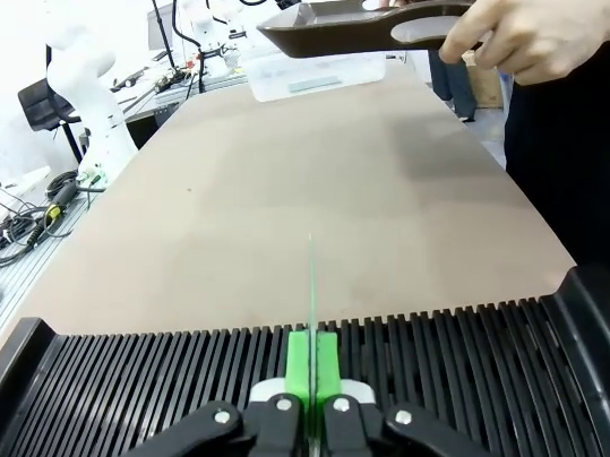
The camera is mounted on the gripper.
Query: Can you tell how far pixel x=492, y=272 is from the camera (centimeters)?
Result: 31.3
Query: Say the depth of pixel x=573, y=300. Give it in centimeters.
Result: 22.8
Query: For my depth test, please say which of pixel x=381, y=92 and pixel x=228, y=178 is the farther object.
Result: pixel x=381, y=92
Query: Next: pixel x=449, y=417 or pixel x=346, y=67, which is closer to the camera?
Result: pixel x=449, y=417
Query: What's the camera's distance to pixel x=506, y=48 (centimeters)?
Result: 24.2
